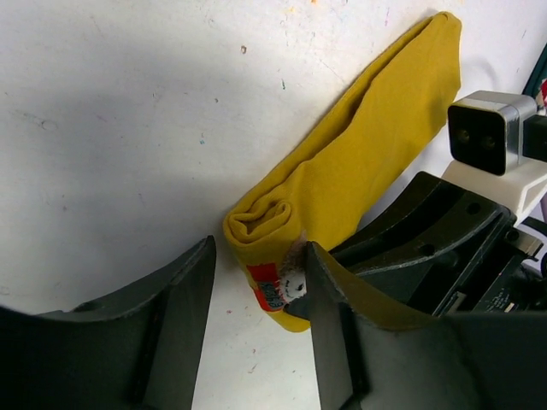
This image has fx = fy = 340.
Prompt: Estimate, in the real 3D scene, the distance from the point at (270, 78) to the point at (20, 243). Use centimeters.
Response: 11.1 centimetres

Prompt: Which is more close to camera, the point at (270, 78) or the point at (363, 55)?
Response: the point at (270, 78)

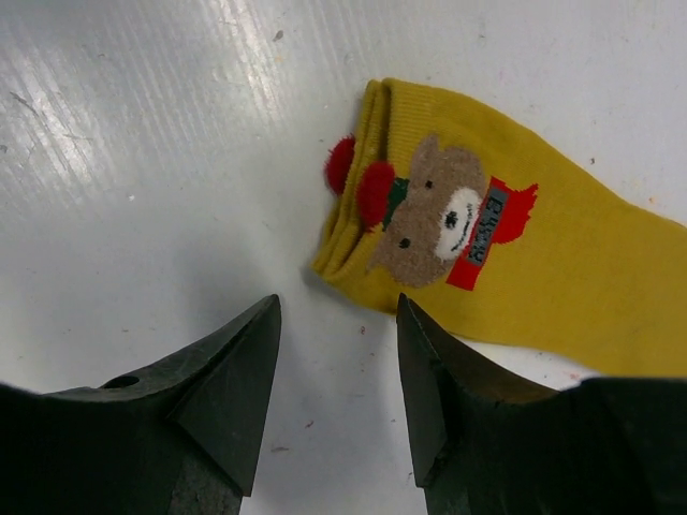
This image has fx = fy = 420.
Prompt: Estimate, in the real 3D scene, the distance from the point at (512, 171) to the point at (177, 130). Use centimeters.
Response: 11.9 centimetres

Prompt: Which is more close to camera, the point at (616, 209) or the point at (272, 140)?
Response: the point at (272, 140)

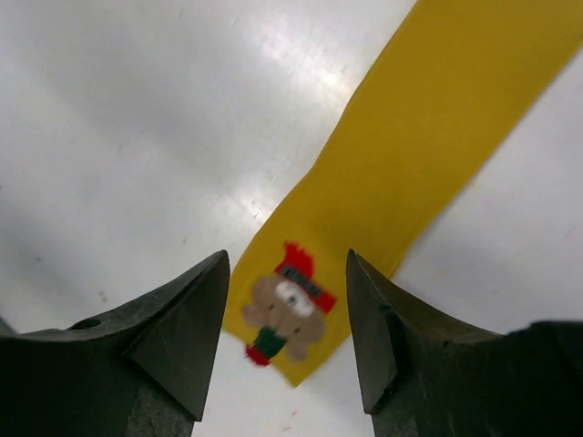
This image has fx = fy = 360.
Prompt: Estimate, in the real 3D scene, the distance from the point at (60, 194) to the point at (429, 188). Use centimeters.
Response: 26.0 centimetres

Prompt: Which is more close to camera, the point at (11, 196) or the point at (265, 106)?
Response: the point at (265, 106)

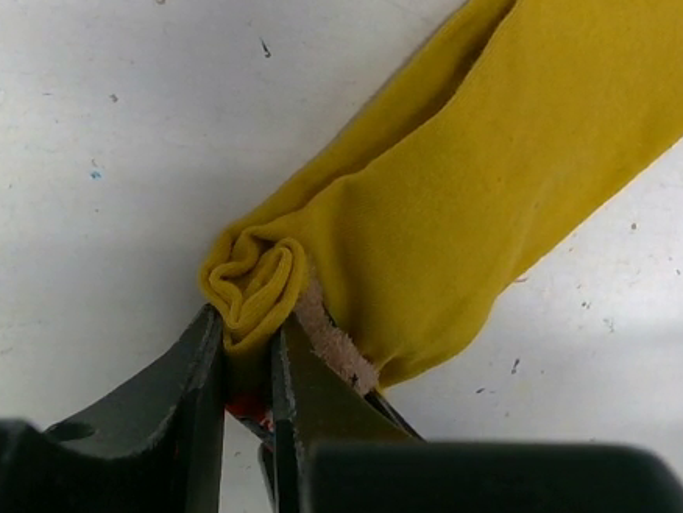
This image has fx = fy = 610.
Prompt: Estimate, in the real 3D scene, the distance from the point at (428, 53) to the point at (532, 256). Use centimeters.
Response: 7.9 centimetres

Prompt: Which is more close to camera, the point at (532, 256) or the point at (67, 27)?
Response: the point at (67, 27)

